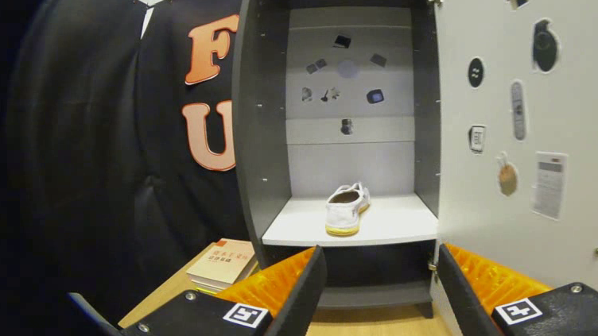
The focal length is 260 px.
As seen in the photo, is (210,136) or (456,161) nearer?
(456,161)

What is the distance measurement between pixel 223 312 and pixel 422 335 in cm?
55.5

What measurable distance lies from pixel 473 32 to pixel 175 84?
1124mm

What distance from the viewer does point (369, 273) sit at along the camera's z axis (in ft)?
1.83

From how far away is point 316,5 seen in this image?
1.986 feet

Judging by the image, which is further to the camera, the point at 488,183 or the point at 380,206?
the point at 380,206

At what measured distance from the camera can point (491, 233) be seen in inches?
9.13

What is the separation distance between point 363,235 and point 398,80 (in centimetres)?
47.1

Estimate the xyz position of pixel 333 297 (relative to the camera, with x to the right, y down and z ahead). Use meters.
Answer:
(0.049, 0.316, 0.492)

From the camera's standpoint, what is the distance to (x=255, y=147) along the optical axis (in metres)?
0.48

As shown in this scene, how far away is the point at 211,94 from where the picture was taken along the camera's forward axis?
981 mm

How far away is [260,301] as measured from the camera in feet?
0.34

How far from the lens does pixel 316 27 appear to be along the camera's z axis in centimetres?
64.5

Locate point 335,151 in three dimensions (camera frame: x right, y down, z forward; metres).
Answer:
(0.096, -0.051, 0.691)

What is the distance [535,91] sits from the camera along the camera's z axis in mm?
142

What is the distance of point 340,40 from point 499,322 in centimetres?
75.2

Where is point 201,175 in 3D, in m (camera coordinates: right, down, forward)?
(-0.415, 0.042, 1.049)

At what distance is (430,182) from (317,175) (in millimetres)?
307

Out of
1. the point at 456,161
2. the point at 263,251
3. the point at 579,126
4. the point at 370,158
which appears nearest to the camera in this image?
the point at 579,126

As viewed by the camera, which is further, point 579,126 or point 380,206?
point 380,206

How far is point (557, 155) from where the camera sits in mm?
127

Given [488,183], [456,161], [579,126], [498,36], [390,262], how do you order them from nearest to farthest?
[579,126] < [498,36] < [488,183] < [456,161] < [390,262]

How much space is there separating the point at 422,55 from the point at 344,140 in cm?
32.1
